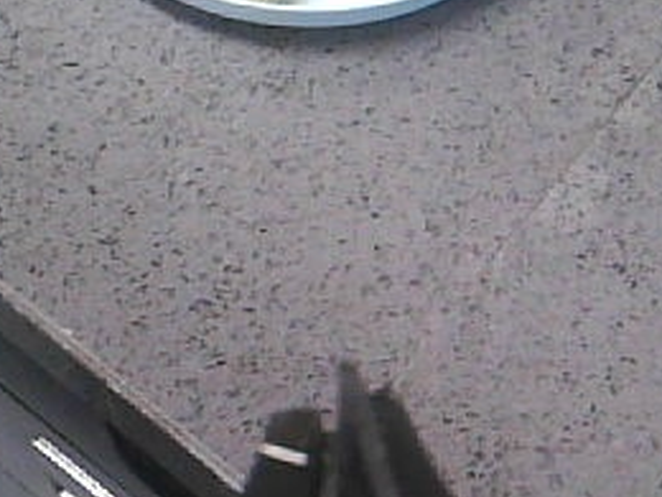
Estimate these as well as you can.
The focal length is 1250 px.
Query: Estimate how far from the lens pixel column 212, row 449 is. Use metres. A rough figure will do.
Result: 0.32 metres
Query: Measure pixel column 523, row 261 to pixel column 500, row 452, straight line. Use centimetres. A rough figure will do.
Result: 6 centimetres
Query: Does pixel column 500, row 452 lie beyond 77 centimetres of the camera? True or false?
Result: False
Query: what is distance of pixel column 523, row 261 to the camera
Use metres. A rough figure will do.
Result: 0.35 metres
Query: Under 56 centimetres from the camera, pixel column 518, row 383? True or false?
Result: True
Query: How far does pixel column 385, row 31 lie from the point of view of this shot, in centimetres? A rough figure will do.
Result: 39 centimetres
